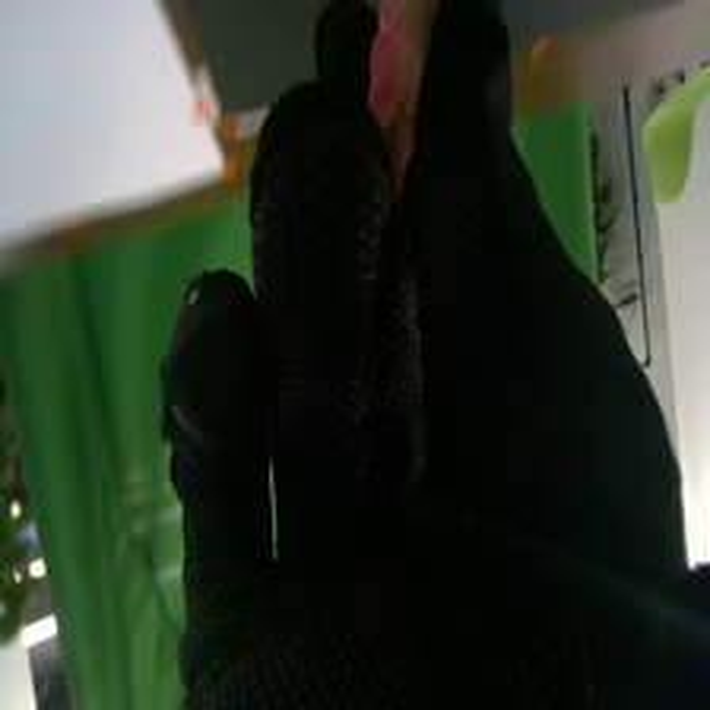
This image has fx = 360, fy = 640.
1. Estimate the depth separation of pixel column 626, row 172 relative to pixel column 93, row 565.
4.2 feet
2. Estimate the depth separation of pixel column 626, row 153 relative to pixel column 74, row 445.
4.1 feet
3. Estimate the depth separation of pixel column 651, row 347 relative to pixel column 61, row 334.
4.5 feet
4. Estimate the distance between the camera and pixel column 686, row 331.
8.1 feet
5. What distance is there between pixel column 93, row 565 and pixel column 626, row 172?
10.5 feet
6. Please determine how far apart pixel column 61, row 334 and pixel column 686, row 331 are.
11.4 feet
